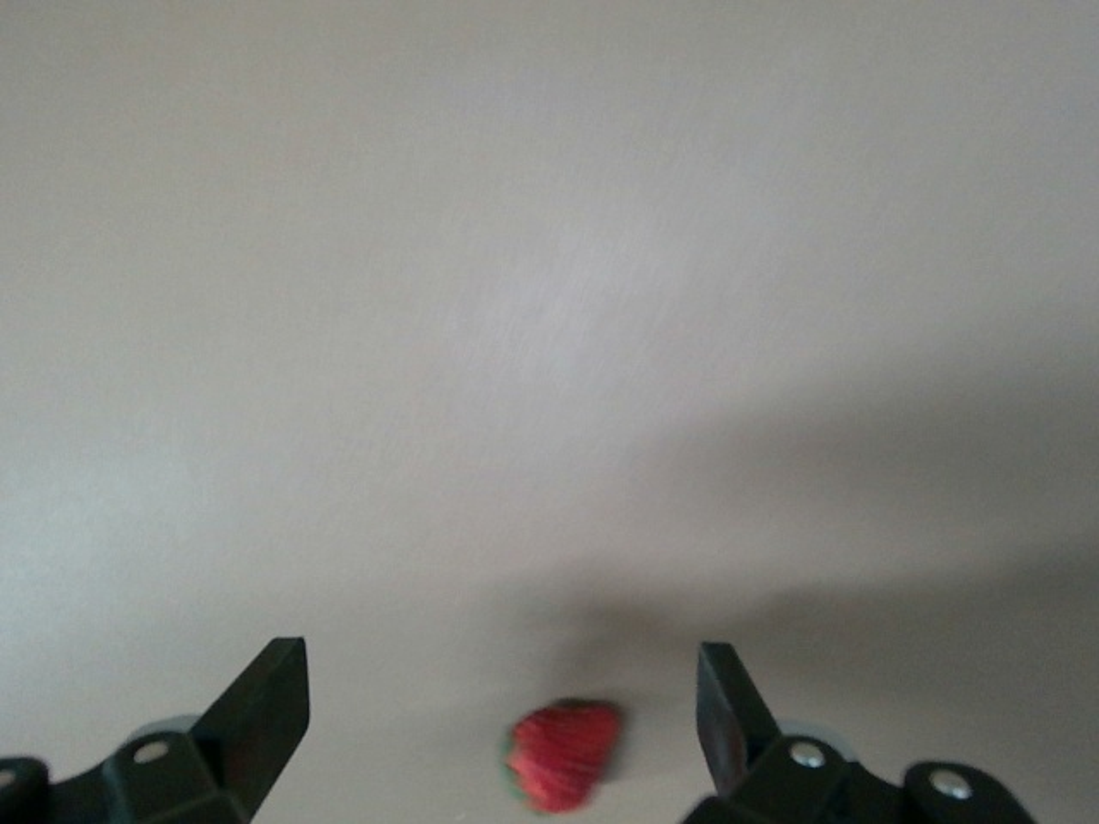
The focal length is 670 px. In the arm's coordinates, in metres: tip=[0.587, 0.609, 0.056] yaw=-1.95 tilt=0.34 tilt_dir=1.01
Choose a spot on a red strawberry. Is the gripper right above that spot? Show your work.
Red strawberry: pixel (562, 745)
Going straight down, the gripper lands at: (576, 587)
Gap right in the image ~ -0.002 m
Gap up in the image ~ -0.047 m
Image right, in the arm's axes = (cos(yaw), sin(yaw)) = (cos(-1.95), sin(-1.95)) = (-0.370, -0.929)
Image up, in the arm's axes = (-sin(yaw), cos(yaw)) = (0.929, -0.370)
Move = gap right * image right + gap up * image up = -0.002 * (-0.370, -0.929) + (-0.047) * (0.929, -0.370) = (-0.043, 0.019) m
Target = tip + move = (0.587, 0.609) + (-0.043, 0.019) = (0.544, 0.628) m
Distance to move = sqrt((-0.043)**2 + 0.019**2) = 0.047 m
Lined up (within 0.02 m)? 0.047 >= 0.02, so no
